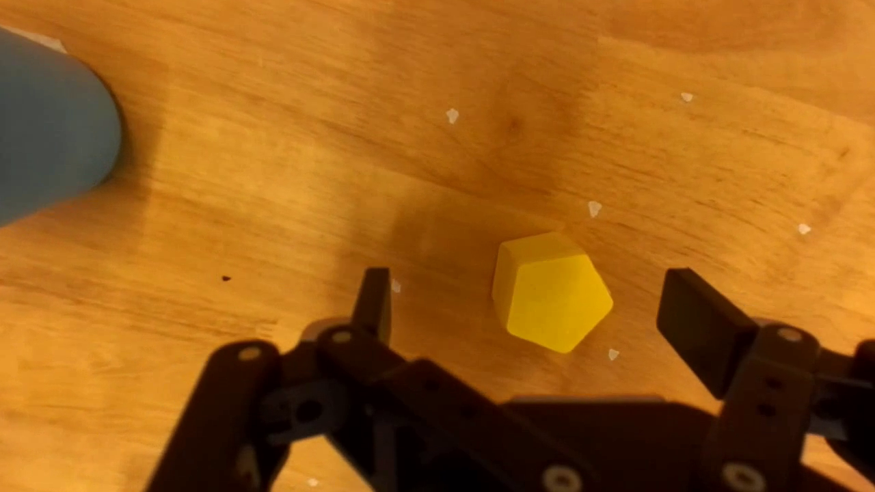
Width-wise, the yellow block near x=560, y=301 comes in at 5 centimetres.
